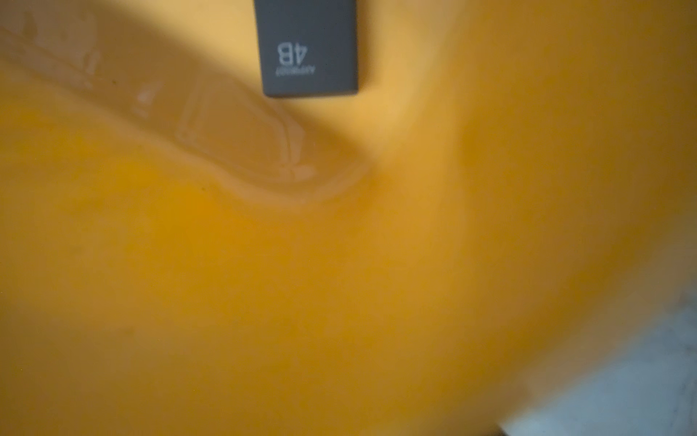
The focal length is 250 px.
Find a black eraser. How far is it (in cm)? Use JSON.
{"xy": [306, 31], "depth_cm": 5.8}
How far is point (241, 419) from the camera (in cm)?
7.0
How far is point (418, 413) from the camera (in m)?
0.096
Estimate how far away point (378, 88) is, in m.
0.070
